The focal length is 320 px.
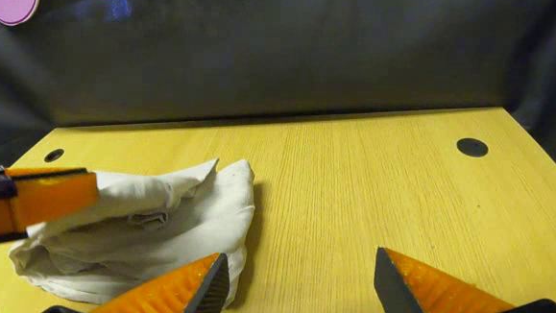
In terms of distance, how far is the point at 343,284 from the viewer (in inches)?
11.42

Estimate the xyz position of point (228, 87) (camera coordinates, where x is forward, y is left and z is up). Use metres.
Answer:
(0.539, 0.091, 0.139)

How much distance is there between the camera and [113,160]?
0.539 metres

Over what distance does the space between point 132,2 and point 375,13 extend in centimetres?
41.5

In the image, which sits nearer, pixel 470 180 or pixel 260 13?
pixel 470 180

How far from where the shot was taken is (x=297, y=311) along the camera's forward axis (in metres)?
0.271

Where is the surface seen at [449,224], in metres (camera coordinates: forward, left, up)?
(0.325, -0.206, -0.098)

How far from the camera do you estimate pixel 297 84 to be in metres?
0.522

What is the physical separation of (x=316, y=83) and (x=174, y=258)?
1.269 ft

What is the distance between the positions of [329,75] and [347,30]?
9.4cm

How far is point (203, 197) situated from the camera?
1.228 feet

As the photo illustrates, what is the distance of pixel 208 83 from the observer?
53.5 cm

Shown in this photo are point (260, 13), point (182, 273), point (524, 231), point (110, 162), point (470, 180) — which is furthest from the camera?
point (110, 162)

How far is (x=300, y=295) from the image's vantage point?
28.7cm

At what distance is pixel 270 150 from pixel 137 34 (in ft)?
1.104

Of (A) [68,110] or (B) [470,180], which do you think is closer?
(B) [470,180]

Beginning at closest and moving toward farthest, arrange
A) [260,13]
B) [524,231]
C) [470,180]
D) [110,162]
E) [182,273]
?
[182,273], [524,231], [470,180], [260,13], [110,162]

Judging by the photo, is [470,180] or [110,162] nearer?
[470,180]

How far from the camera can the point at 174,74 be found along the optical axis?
52.6cm

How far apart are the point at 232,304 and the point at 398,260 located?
0.219 m

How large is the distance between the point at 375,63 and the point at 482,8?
0.232 metres

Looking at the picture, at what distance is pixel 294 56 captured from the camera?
48.5 centimetres

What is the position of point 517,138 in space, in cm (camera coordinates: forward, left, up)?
(42.9, -42.5, 2.5)
